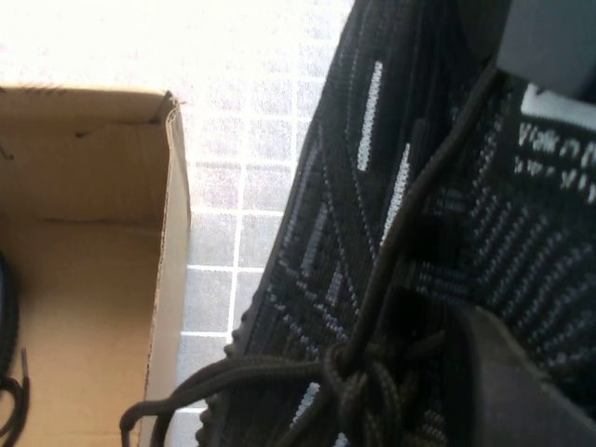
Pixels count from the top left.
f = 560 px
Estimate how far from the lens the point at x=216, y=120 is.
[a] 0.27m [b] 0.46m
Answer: [b]
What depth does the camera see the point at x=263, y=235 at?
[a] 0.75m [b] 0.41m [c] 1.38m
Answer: [b]
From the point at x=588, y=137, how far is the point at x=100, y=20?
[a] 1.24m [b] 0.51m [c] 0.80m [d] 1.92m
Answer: [b]
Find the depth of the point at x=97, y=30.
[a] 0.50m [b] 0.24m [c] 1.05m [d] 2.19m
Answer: [a]
